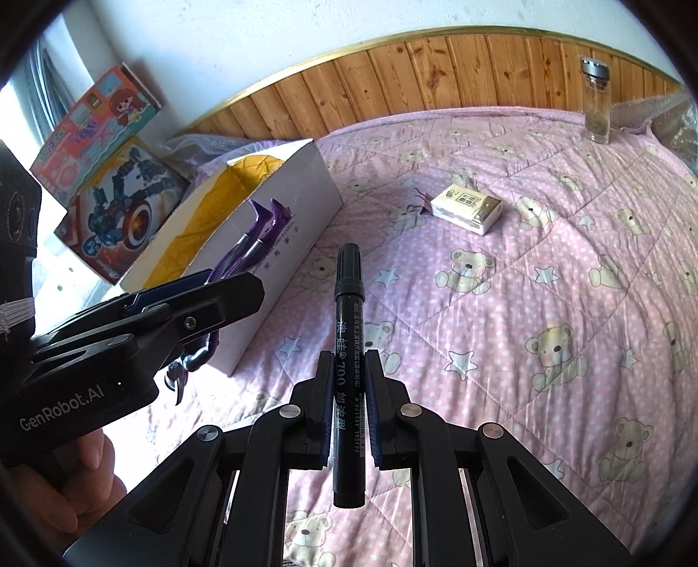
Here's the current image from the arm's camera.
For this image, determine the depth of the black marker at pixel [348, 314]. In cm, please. 12.8 centimeters
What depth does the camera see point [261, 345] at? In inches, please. 11.8 inches
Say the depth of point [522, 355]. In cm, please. 18.8 centimeters
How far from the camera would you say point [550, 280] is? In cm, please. 21.4 centimeters
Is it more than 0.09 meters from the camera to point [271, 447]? no
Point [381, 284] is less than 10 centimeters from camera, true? no
